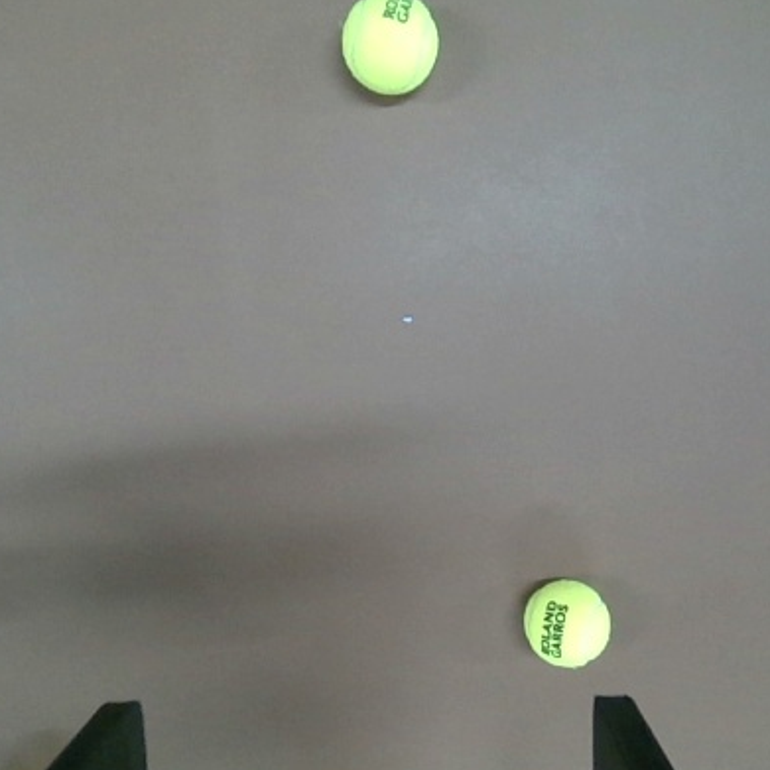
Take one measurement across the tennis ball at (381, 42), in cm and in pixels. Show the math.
Actual size ≈ 6.6 cm
Edge pixels: (343, 42), (438, 42)
Size in pixels = 438 − 343 = 95 px
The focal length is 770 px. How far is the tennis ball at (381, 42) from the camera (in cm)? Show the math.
Distance from the camera = focal length × actual size / size in pixels = 770 × 6.6 / 95 = 53.5 cm
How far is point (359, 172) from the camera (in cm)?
58.7
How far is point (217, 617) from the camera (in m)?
0.649
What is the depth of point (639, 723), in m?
0.149
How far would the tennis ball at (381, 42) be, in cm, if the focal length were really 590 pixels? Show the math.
Distance from the camera = focal length × actual size / size in pixels = 590 × 6.6 / 95 = 41.0 cm
